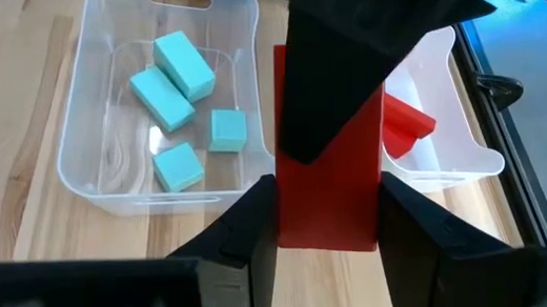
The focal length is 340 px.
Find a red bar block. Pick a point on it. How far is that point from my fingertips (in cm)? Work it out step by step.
Where the fingertips would meet: pixel (324, 188), depth ~ 10.9 cm
Red bar block: pixel (328, 188), depth ~ 9.5 cm
Forward = object depth - fingertip depth = 9.5 - 10.9 = -1.4 cm
Right of the fingertips ~ 0.0 cm
Down from the fingertips ~ -0.2 cm
Total distance = sqrt(forward**2 + right**2 + down**2) = sqrt((-1.4)**2 + 0.0**2 + (-0.2)**2) = 1.4 cm
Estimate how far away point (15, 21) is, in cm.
31.9
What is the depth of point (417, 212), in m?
0.077
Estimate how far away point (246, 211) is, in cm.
7.9
